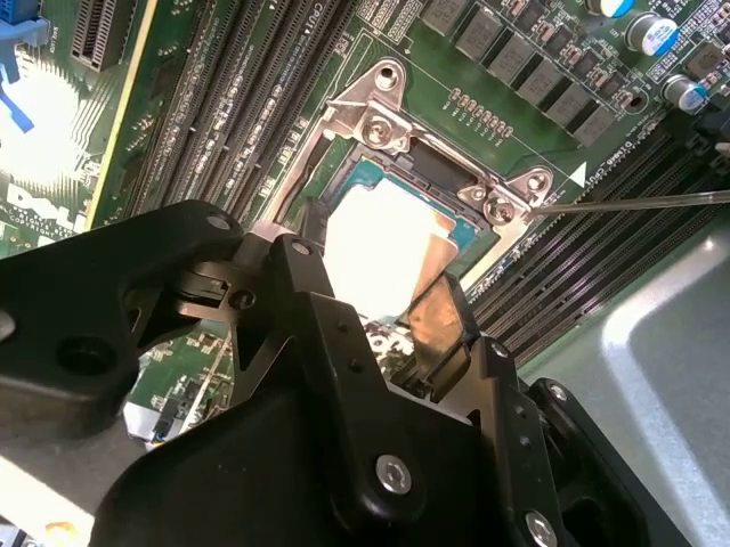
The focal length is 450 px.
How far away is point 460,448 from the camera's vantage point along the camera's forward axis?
85 mm

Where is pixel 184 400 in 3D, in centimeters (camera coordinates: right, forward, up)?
(-8.5, 21.1, -6.0)

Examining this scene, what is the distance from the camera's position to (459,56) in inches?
4.63

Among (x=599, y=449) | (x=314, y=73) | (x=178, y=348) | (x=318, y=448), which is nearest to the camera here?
(x=318, y=448)

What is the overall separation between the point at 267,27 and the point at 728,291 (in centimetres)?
15.9

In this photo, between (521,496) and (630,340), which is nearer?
(521,496)

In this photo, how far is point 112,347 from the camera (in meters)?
0.062

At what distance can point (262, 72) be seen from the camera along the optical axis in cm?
12.0

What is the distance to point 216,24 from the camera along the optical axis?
0.371 ft

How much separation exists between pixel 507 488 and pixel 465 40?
0.099m

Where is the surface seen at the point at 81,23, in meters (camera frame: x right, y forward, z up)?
(-0.069, 0.108, 0.061)

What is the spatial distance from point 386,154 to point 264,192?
40 mm

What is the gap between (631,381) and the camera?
155mm

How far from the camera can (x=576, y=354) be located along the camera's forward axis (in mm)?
176

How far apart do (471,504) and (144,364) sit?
167 millimetres

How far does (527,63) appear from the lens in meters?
0.113

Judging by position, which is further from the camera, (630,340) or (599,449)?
(630,340)

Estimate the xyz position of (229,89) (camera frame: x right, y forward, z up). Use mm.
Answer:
(-37, 123, 50)

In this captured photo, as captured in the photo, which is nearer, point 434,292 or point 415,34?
point 415,34

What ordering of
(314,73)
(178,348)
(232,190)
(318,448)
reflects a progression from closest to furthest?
(318,448)
(314,73)
(232,190)
(178,348)

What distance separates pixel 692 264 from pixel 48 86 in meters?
0.210

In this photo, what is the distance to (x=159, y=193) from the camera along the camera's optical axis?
14.2 cm

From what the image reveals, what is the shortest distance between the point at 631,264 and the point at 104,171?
16.3cm
